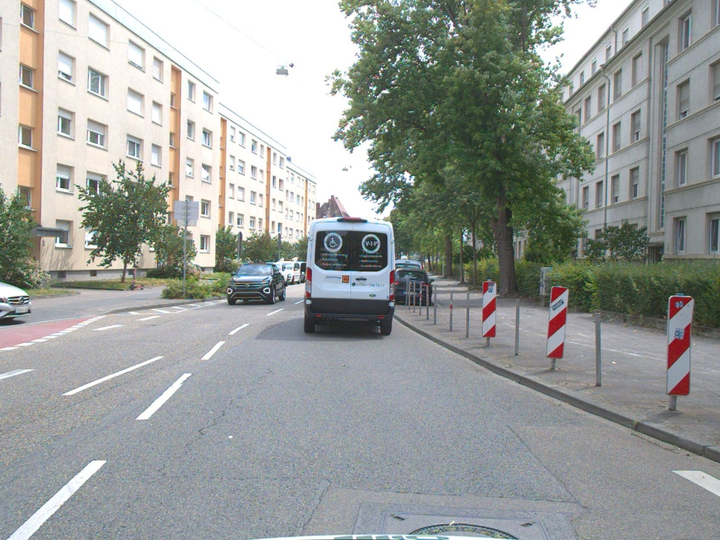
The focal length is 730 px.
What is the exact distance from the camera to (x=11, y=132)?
108ft

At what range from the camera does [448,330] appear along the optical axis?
16.5 metres

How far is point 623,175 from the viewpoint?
1689 inches

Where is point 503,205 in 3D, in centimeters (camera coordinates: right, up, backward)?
(633, 272, -3218)

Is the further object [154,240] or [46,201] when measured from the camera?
[154,240]

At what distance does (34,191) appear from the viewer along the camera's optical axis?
35.6m

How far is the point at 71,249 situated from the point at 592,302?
2752cm

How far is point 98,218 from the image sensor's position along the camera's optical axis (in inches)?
1451

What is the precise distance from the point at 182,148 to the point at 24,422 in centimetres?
4932

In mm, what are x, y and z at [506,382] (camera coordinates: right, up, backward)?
(2032, -1480, -10078)

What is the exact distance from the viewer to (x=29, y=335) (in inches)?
629

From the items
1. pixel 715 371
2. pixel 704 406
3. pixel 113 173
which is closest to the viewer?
pixel 704 406

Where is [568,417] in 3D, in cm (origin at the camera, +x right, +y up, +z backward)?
(218, -147, -764)

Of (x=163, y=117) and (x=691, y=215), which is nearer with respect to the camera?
(x=691, y=215)

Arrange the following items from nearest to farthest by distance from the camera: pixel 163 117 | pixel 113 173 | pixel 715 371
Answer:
pixel 715 371
pixel 113 173
pixel 163 117

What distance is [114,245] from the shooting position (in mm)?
37449

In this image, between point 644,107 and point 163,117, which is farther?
point 163,117

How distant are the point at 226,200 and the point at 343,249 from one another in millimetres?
60079

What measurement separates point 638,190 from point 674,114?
578cm

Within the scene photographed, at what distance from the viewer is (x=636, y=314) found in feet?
60.5

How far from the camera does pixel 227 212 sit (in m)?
73.6

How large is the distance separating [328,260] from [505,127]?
16.3m

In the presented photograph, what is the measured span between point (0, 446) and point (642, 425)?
5.97 meters
